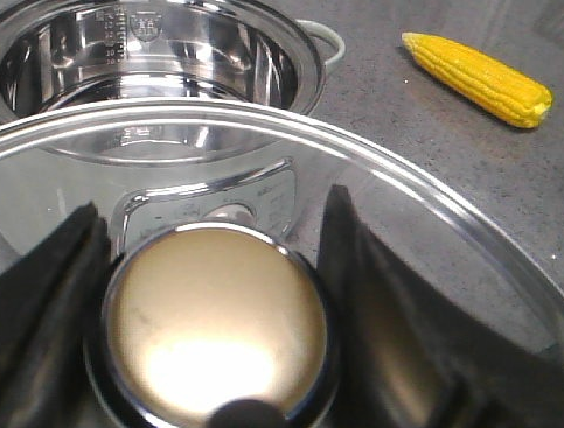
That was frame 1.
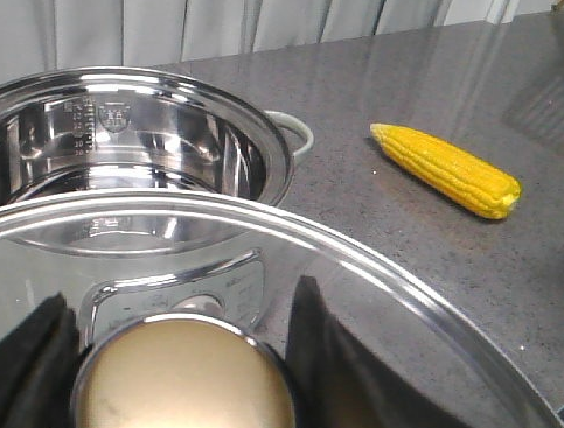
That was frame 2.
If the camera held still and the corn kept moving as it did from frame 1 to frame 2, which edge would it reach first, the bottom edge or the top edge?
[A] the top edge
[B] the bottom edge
B
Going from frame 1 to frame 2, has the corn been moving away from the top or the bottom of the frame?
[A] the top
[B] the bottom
A
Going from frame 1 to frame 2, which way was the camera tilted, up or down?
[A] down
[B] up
B
